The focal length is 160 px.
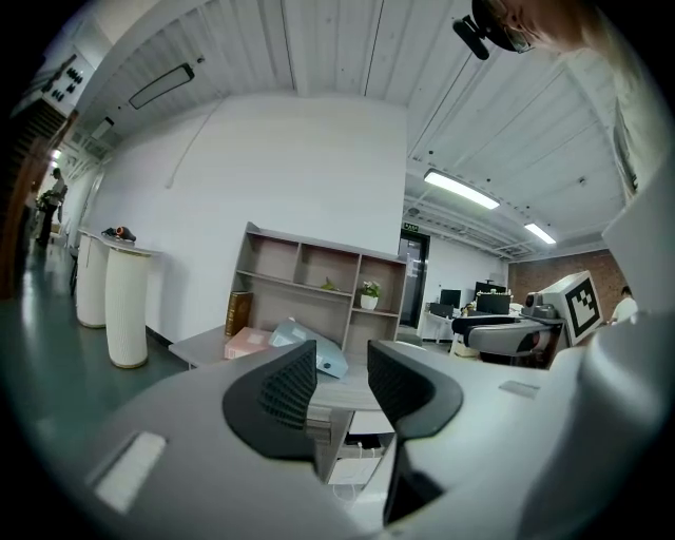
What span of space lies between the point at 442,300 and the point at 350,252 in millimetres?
3289

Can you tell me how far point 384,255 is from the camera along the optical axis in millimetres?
898

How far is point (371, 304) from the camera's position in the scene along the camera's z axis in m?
0.796

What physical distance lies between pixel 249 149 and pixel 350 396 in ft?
5.271

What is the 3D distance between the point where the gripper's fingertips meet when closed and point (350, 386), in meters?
0.577

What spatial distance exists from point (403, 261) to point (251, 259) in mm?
856

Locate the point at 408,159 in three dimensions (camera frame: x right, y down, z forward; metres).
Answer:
(0.957, -1.464, 1.851)

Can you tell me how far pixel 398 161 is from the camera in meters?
1.007

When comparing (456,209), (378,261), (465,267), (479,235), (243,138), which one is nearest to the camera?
(378,261)

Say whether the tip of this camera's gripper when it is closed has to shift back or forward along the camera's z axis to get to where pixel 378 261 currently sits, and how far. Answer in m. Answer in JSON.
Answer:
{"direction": "forward", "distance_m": 0.746}

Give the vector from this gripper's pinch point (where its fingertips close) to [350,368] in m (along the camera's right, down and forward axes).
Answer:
(0.045, 0.423, 0.549)

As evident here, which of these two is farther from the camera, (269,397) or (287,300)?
(287,300)

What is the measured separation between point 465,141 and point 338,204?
181.8 cm

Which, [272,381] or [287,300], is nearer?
[272,381]

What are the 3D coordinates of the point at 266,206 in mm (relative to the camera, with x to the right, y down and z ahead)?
(-462, -379, 923)

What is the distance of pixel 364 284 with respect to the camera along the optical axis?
2.706ft

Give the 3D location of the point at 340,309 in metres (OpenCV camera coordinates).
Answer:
(0.006, 0.248, 0.881)

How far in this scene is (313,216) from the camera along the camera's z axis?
3.056 ft

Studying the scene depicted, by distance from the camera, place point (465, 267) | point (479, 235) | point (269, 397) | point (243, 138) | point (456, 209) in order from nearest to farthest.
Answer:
point (269, 397)
point (243, 138)
point (456, 209)
point (479, 235)
point (465, 267)

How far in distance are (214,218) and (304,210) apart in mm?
636

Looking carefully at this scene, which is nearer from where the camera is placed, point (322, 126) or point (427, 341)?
point (322, 126)

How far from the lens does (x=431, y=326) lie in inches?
133.48

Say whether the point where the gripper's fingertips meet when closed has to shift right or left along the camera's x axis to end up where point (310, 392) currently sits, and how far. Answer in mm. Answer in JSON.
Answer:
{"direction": "left", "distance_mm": 27}

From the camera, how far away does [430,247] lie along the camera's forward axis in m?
3.562

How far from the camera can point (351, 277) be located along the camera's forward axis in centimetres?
90.3

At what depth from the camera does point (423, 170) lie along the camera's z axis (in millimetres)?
1863

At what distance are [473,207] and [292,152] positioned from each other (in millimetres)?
3164
